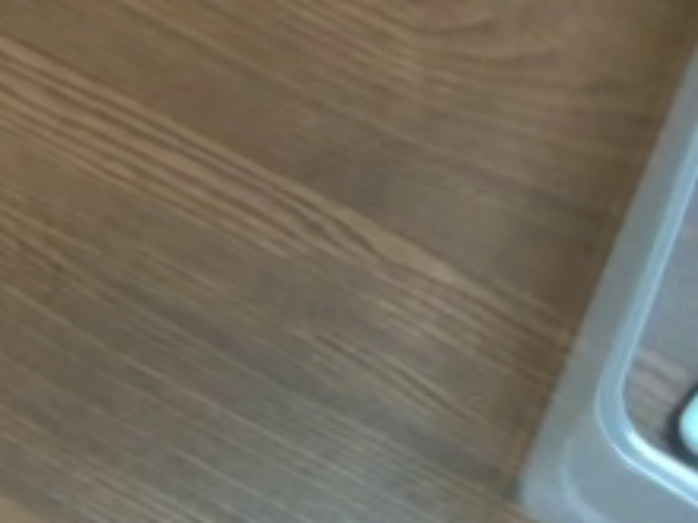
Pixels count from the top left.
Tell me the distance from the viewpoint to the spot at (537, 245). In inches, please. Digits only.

16.5

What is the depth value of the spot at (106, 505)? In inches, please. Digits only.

13.1

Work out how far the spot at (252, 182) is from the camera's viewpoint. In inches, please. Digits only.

15.9

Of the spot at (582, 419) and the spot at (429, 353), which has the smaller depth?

spot at (582, 419)

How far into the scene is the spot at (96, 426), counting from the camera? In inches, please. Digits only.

13.6

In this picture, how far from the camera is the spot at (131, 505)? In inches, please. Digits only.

13.2

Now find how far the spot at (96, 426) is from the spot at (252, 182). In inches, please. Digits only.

4.5

